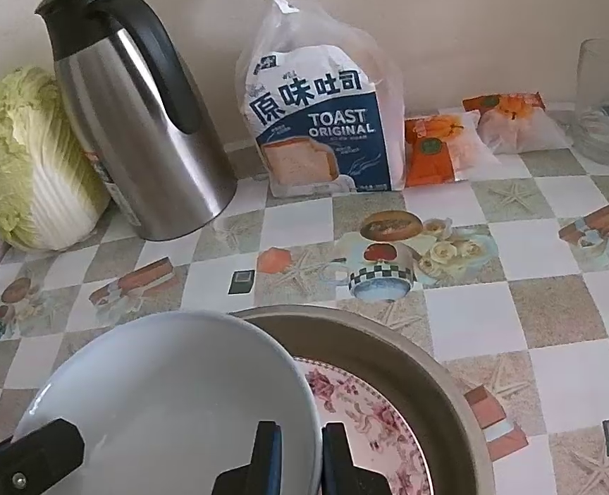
Q: Estimate the camera's range to pixel x=414, y=294. Use cm. Tell me briefly.
A: 31.8 centimeters.
Q: how far away is the floral plate @ x=373, y=423 from the camera in this shot
Use cm. Tell me briefly.
A: The depth is 21.2 centimeters.
Q: How much distance separates the camera from pixel x=120, y=386? Use cm. Tell me briefly.
A: I'd say 15.2 centimeters.
Q: From pixel x=55, y=457, how far is pixel x=257, y=6? Use cm. Tell me briefly.
A: The distance is about 45.5 centimeters.
Q: Work out which of pixel x=257, y=6 and pixel x=455, y=285 is closer to the camera. Tell me briefly.
A: Should be pixel x=455, y=285.
Q: Give me the depth of pixel x=55, y=457. Use cm. Tell me briefly.
A: It's 11.3 centimeters away.
